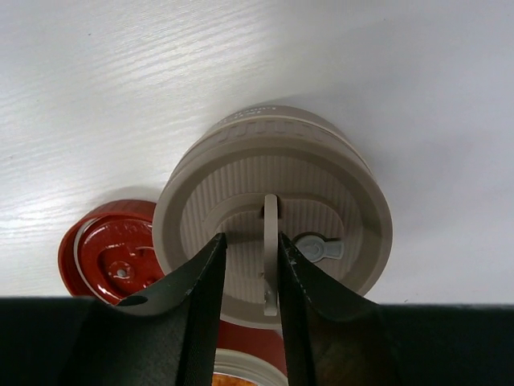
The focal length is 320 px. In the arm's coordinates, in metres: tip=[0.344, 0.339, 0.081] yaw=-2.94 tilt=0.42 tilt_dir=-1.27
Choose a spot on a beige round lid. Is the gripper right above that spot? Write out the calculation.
Beige round lid: pixel (274, 168)
Going straight down, the gripper lands at: (249, 234)
Offset right in the picture: about 0.010 m
Offset up in the picture: about 0.034 m
Picture right, in the arm's axes = (cos(yaw), sin(yaw)) = (cos(-2.94), sin(-2.94)) = (-0.980, -0.200)
Picture up, in the arm's axes = (-sin(yaw), cos(yaw)) = (0.200, -0.980)
Move = offset right * picture right + offset up * picture up = 0.010 * (-0.980, -0.200) + 0.034 * (0.200, -0.980) = (-0.003, -0.035) m
Target = tip + move = (0.344, 0.339) + (-0.003, -0.035) = (0.341, 0.304) m
Distance to move = sqrt((-0.003)^2 + (-0.035)^2) = 0.035 m
Lined up (within 0.02 m)? 0.035 >= 0.02, so no
